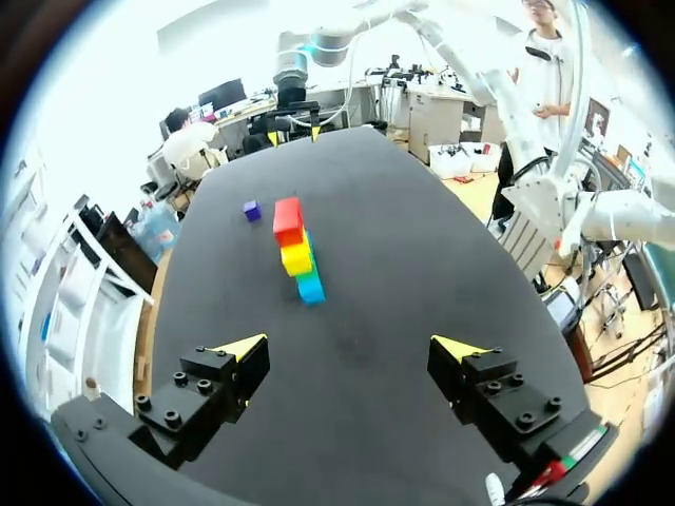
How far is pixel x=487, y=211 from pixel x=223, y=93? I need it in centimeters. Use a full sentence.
Between pixel x=487, y=211 and pixel x=223, y=93, the distance is 313.4 centimeters.
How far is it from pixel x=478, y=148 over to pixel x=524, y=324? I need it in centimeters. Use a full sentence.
The estimated distance from pixel x=524, y=324 to pixel x=478, y=148 is 230.6 centimeters.
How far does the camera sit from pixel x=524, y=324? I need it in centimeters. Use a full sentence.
Pixel x=524, y=324 has a depth from the camera of 24.7 centimeters.
